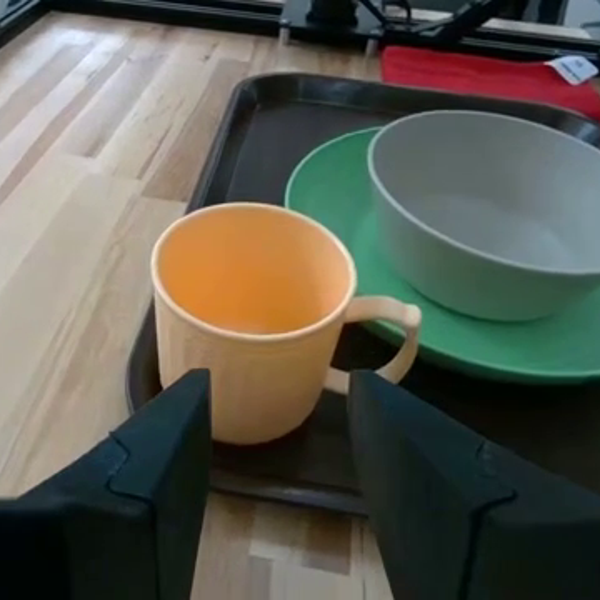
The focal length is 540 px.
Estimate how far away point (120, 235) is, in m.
0.383
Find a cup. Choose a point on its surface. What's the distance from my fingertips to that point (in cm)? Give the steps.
Where the fingertips would meet: pixel (289, 398), depth ~ 11.0 cm
Cup: pixel (252, 267), depth ~ 27.2 cm
Forward = object depth - fingertip depth = 27.2 - 11.0 = 16.2 cm
Right of the fingertips ~ -0.4 cm
Down from the fingertips ~ -3.8 cm
Straight-line distance = sqrt(forward**2 + right**2 + down**2) = sqrt(16.2**2 + (-0.4)**2 + (-3.8)**2) = 16.6 cm
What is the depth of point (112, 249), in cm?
37.2
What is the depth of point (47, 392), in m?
0.287
